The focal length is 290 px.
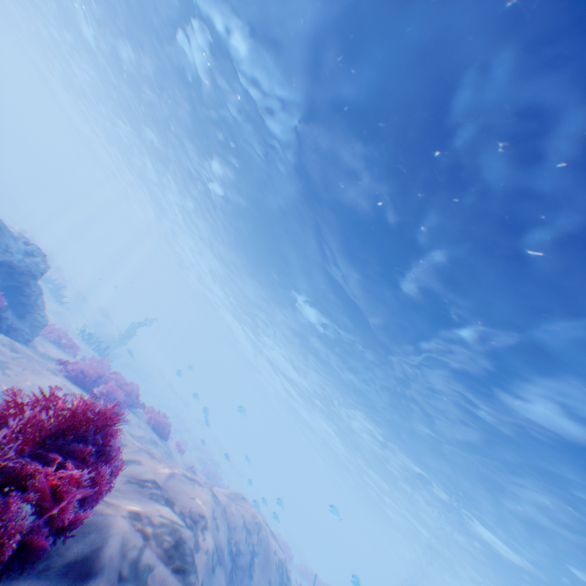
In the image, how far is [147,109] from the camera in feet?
73.2

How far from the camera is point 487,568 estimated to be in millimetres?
24375

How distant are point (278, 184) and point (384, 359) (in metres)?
11.5

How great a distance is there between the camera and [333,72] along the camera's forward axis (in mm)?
9211

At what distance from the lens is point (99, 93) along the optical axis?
2945cm

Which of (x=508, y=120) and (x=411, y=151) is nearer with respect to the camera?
(x=508, y=120)

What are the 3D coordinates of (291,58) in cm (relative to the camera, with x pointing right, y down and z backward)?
(-5, -807, -1006)

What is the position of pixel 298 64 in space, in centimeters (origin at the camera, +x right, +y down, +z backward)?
(20, -779, -999)

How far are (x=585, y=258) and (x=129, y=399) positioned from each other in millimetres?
15195

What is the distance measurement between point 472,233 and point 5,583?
1057 cm

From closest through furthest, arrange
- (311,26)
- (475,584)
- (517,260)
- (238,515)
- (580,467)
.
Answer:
(238,515)
(517,260)
(311,26)
(580,467)
(475,584)

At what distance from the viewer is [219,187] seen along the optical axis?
20.7 metres

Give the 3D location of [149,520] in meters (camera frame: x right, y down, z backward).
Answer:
(-1.35, 2.15, -2.76)

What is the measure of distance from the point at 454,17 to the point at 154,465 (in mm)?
11218

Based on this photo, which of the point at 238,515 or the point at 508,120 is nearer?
the point at 508,120

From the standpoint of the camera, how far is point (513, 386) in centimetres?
1109

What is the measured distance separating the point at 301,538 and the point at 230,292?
6570 centimetres

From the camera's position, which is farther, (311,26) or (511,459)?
(511,459)

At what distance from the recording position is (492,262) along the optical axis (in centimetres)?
890

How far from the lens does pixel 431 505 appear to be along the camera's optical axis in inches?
1019

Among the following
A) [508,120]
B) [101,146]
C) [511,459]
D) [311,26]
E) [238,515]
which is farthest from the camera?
[101,146]

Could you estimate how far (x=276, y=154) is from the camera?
541 inches

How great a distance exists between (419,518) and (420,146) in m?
37.4
